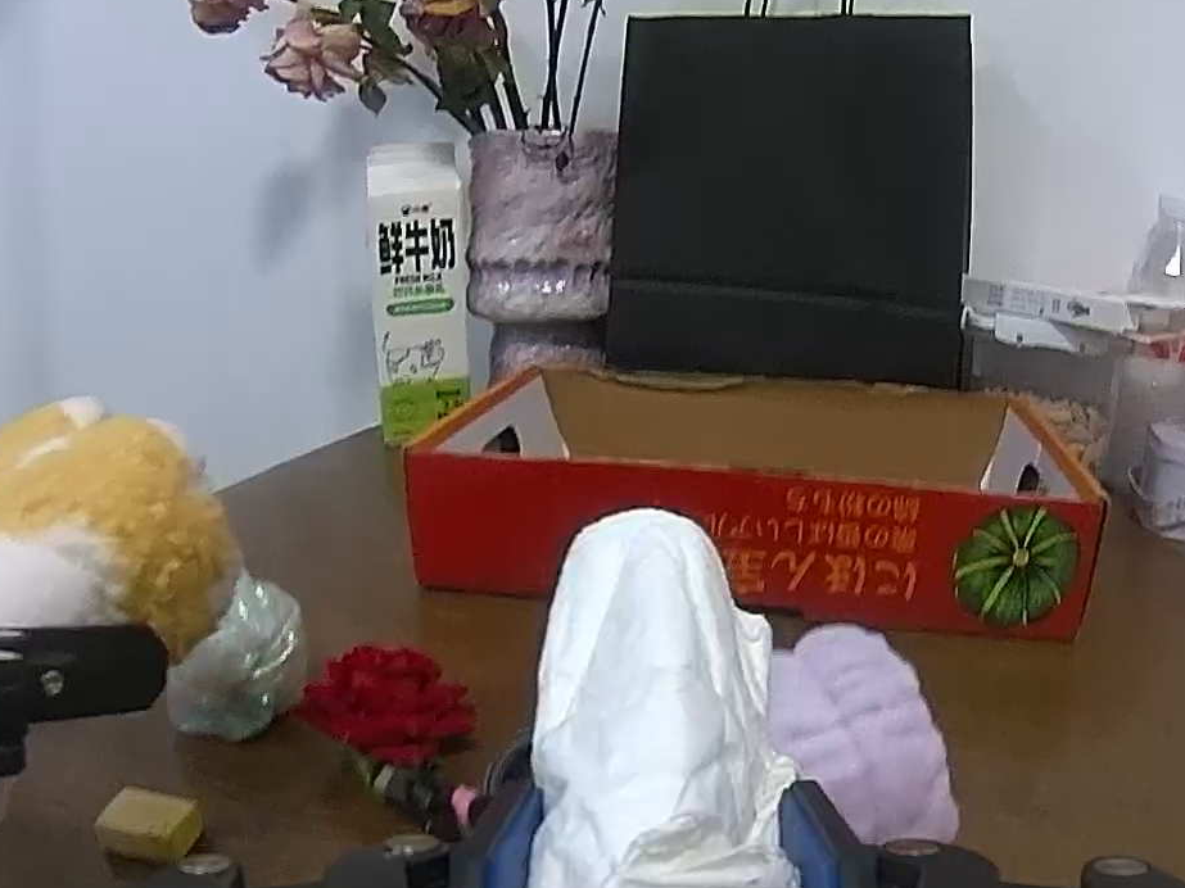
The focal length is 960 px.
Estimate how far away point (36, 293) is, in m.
1.057
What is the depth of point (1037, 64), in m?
0.597
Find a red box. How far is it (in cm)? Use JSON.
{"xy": [849, 502], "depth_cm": 40.6}
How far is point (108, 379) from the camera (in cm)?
105.3
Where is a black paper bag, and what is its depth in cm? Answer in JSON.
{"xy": [791, 159], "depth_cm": 59.1}
